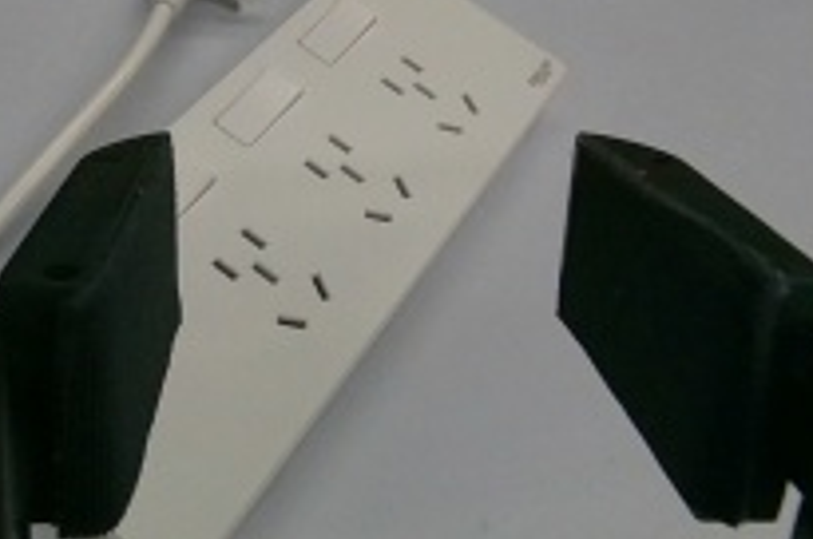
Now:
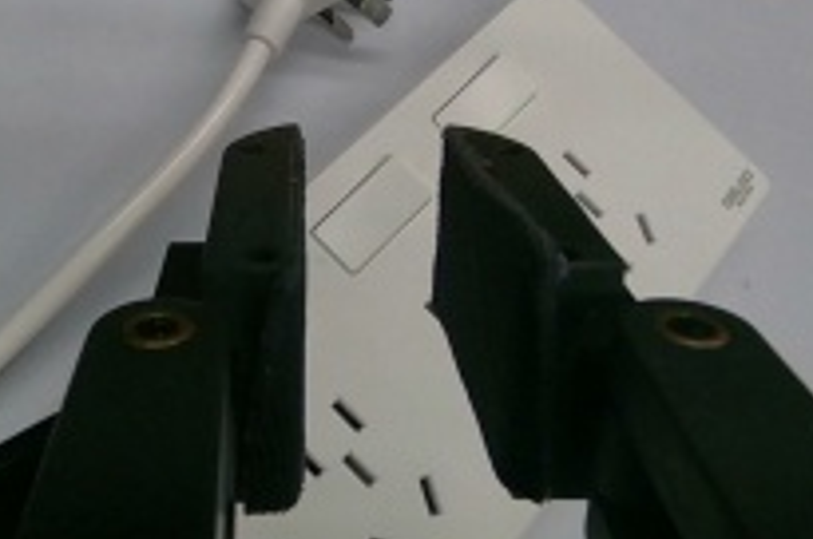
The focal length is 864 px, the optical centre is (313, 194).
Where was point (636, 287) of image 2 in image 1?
[466, 142]
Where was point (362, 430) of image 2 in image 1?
[265, 247]
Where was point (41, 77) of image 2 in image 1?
[3, 54]
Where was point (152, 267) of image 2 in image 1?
hidden
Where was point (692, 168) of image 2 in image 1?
[502, 61]
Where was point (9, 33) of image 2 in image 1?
out of view
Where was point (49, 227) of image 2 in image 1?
[20, 154]
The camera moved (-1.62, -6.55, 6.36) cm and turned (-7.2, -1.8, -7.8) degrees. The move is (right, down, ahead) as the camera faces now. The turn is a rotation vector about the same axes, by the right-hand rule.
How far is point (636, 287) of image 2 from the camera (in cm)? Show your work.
In image 1: (466, 142)
Lens distortion: small
Corrected for the turn = (466, 142) rotated by (7.2, 1.8, 7.8) degrees = (510, 55)
Shift in y = 55 - 287 = -232 px
Pixels from centre = 55 - 194 = -139 px
Depth = (focal length × move down - pixels from centre × move ahead) / shift = (864 × (-6.55) - (-139) × 6.36) / (-232) = (-5659.2 - (-884.04)) / (-232) = -4775.16 / (-232) = 20.6 cm
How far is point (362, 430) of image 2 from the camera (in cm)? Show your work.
In image 1: (265, 247)
Lens distortion: small
Corrected for the turn = (265, 247) rotated by (7.2, 1.8, 7.8) degrees = (293, 133)
Shift in y = 133 - 430 = -297 px
Pixels from centre = 133 - 194 = -61 px
Depth = (focal length × move down - pixels from centre × move ahead) / shift = (864 × (-6.55) - (-61) × 6.36) / (-297) = (-5659.2 - (-387.96)) / (-297) = -5271.24 / (-297) = 17.7 cm
